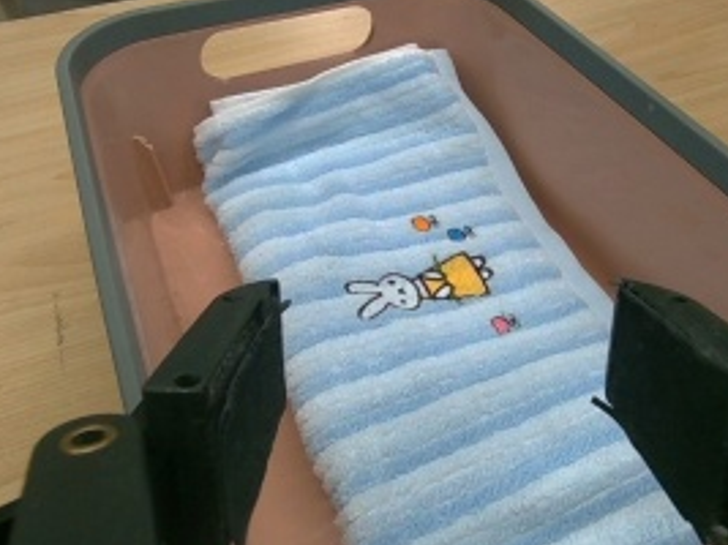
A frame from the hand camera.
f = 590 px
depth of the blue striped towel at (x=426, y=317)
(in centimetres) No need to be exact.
23
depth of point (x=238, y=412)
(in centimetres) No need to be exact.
8
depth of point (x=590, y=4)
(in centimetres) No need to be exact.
44
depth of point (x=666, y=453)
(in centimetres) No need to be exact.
8
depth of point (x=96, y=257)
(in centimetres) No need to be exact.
16
